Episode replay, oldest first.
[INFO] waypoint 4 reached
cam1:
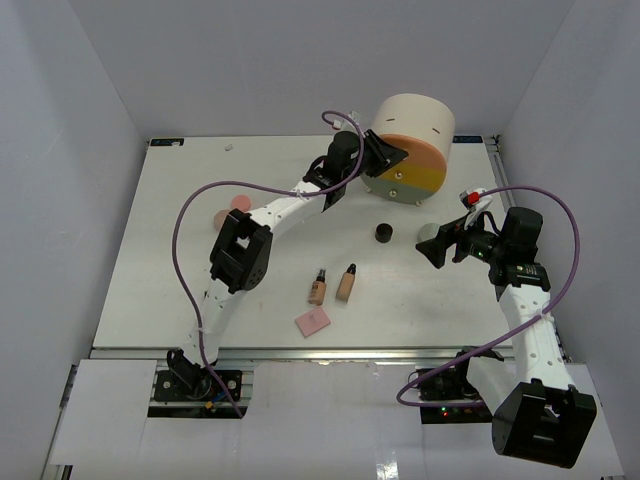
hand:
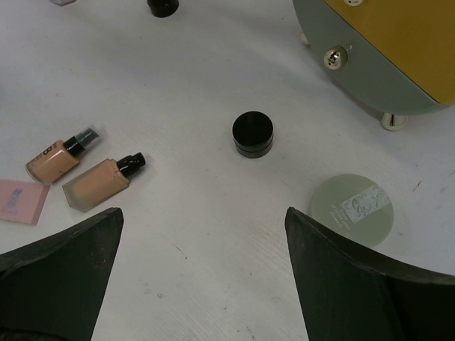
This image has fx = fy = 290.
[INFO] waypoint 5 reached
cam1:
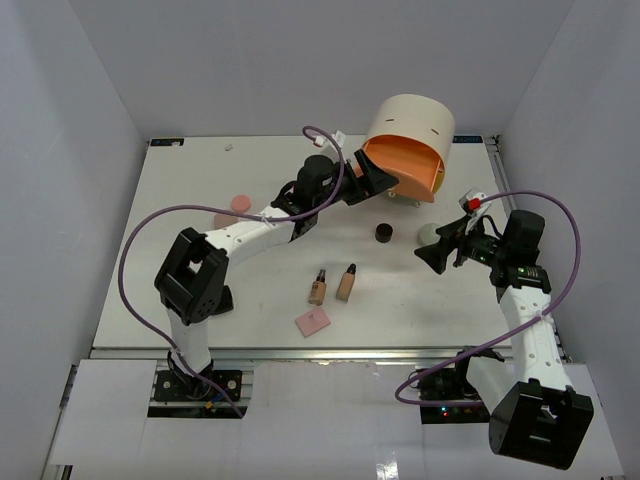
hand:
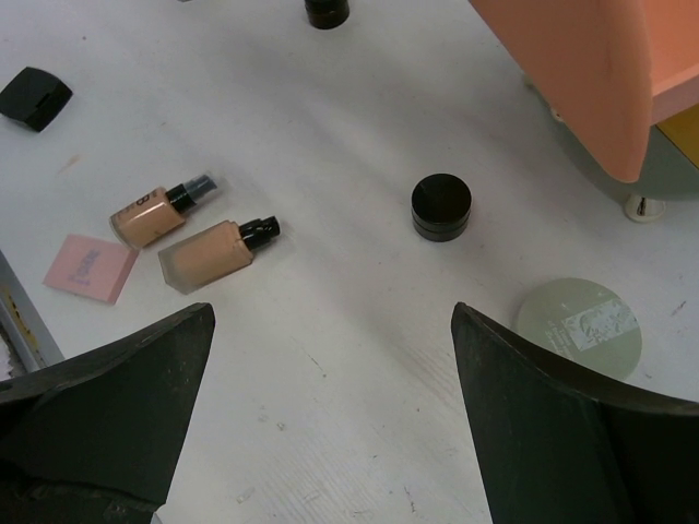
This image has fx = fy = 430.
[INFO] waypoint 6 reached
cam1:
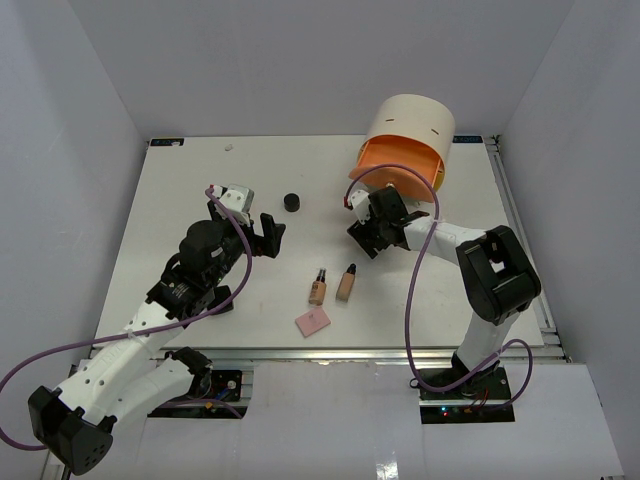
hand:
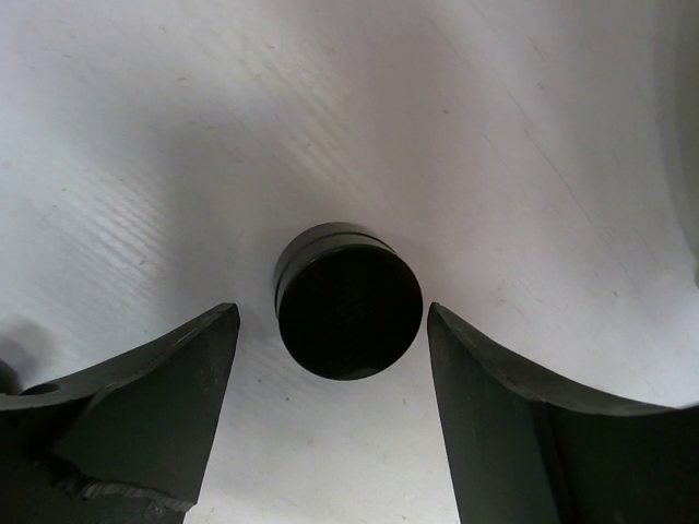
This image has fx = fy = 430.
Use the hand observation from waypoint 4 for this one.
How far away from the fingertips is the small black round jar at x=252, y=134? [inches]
7.6
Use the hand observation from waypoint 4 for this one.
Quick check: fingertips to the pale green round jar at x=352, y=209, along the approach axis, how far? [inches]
3.0
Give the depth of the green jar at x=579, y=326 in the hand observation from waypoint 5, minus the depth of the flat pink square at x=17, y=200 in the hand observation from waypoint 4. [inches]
-3.8
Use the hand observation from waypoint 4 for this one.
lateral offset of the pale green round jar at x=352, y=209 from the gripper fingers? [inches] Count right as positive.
+5.4
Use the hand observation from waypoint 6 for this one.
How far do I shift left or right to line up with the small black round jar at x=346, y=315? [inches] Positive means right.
+0.2
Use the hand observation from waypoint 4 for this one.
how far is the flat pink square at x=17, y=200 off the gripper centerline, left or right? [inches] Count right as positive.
-9.8
